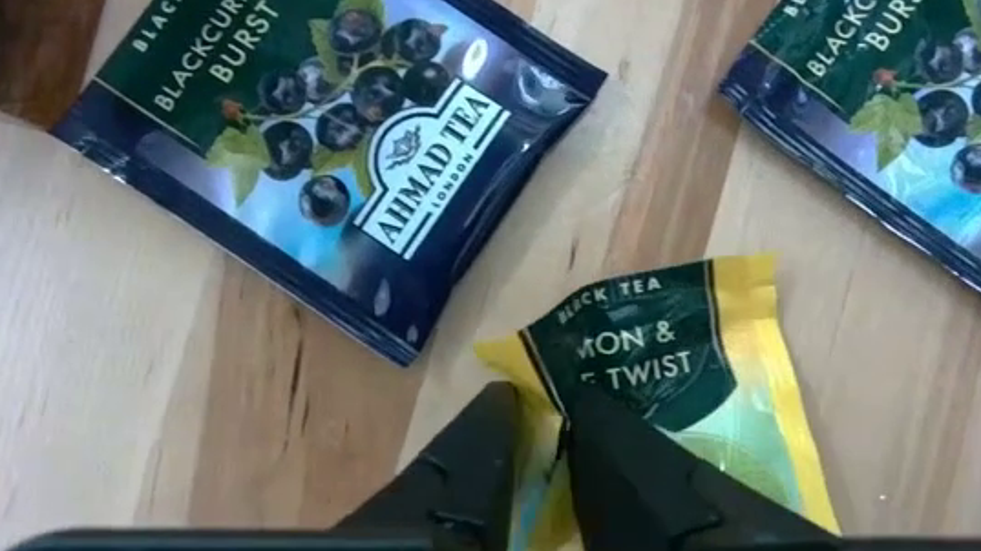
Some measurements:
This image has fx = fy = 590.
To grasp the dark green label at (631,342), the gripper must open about 2.5 cm.
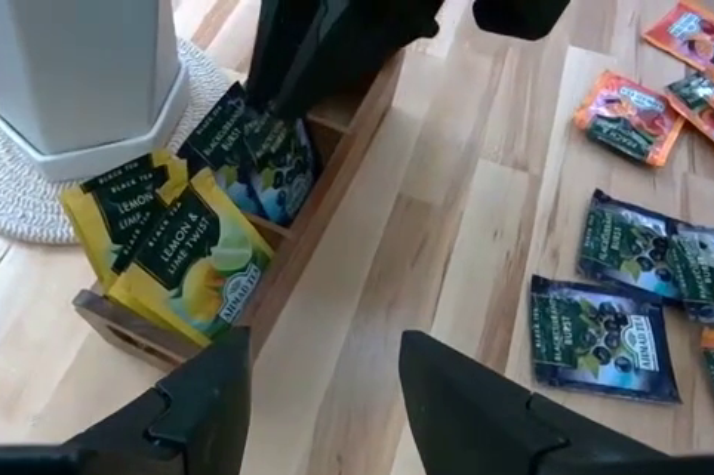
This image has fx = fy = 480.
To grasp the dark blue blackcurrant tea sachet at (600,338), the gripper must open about 7.3 cm.
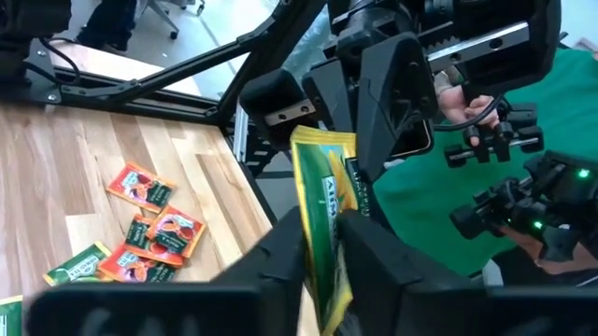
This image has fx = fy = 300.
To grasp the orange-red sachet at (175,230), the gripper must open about 6.6 cm.
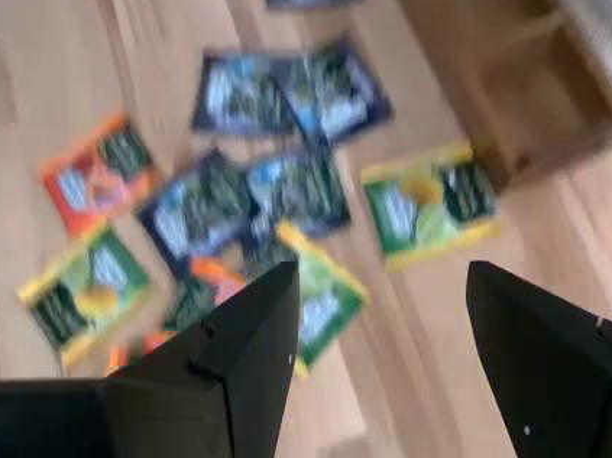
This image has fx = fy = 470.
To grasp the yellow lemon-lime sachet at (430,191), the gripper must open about 7.7 cm.
